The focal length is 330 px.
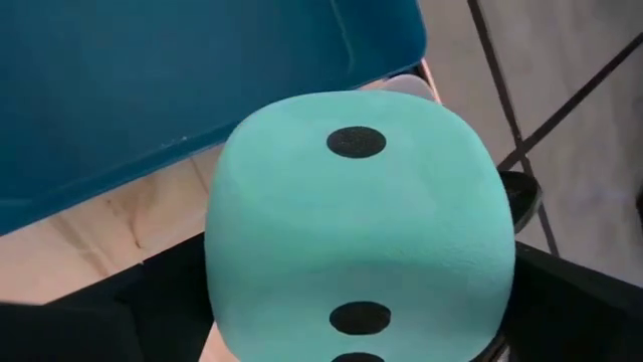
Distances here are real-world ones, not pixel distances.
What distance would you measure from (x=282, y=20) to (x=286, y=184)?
0.185 m

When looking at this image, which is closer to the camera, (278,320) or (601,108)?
(278,320)

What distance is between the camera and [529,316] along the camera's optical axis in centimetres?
7.9

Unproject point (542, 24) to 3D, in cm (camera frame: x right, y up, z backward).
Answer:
(125.9, 90.3, -186.0)

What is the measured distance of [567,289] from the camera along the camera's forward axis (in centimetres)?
6.9

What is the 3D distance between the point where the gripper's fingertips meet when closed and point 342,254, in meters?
0.037

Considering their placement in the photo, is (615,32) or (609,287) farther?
(615,32)

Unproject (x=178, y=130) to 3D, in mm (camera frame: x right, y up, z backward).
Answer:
(-88, 31, -198)

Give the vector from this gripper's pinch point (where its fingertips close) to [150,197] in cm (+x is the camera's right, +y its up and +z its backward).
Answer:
(-11.3, 0.9, -8.3)

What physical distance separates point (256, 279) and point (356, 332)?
1.15 inches

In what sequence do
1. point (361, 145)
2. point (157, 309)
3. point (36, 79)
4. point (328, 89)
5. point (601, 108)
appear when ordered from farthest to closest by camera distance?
point (601, 108), point (328, 89), point (36, 79), point (361, 145), point (157, 309)

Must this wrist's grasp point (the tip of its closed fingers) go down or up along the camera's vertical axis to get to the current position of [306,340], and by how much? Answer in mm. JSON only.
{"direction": "down", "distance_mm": 22}

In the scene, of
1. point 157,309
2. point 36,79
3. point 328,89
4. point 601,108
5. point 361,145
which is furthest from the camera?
point 601,108

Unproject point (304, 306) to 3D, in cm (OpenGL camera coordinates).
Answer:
(-0.4, -2.9, -7.8)

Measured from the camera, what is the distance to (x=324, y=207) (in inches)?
3.02

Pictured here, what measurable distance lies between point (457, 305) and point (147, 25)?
8.28 inches

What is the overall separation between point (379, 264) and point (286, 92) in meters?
0.181

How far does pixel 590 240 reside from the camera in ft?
7.281

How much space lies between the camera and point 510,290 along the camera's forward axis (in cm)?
8.0

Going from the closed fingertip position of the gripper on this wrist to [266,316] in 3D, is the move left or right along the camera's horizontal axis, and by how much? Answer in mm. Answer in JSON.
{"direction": "left", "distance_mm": 24}

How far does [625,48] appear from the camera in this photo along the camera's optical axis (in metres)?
2.357

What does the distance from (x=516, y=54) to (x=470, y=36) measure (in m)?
0.383

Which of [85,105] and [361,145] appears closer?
[361,145]

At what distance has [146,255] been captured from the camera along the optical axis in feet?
0.631

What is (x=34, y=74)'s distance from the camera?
0.542 feet

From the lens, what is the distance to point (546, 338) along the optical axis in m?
0.075

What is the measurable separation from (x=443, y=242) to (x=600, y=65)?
2.921 meters
